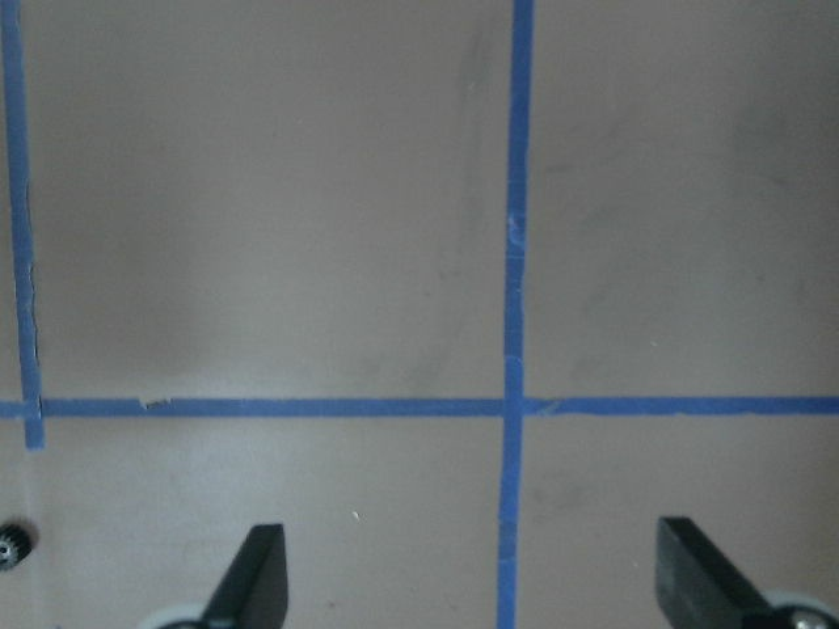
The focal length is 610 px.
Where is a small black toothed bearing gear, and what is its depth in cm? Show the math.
Location: (16, 543)
Endpoints: (16, 526), (16, 565)
Size in the image = 565 - 526 = 39 px
True size ~ 2.0 cm
Distance = focal length * true size / size in the image = 610 * 2.0 / 39 = 31.3 cm
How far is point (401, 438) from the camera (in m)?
0.315
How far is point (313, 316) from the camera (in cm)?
30.6
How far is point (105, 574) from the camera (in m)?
0.323
